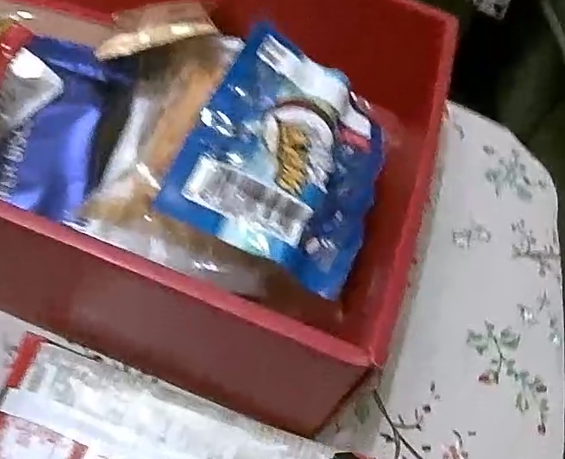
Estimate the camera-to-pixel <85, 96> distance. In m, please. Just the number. 0.245
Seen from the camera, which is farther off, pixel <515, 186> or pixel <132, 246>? pixel <515, 186>
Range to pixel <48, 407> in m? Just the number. 0.200
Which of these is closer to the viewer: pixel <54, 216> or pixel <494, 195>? pixel <54, 216>
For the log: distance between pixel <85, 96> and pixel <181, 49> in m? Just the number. 0.044
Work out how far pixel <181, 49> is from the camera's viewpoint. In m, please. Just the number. 0.256
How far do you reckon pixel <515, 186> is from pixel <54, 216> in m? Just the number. 0.232
